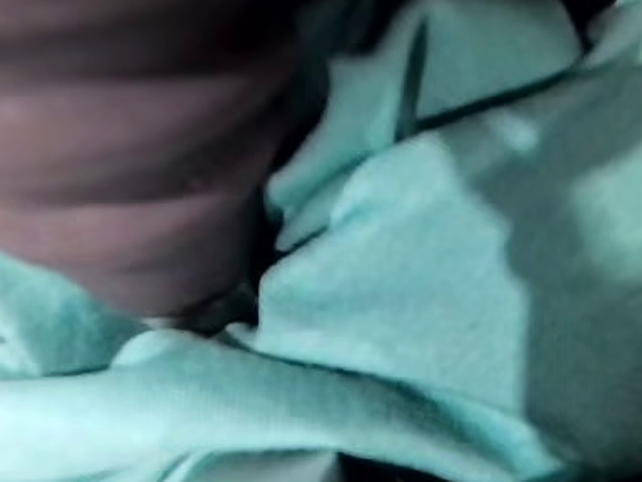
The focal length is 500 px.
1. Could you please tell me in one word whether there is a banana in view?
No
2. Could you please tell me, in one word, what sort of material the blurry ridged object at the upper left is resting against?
Fabric
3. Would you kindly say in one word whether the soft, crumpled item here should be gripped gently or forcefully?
Gently
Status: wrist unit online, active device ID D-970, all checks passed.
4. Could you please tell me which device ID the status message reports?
The active device ID is D-970.
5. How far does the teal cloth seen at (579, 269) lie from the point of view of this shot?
~7.1 cm
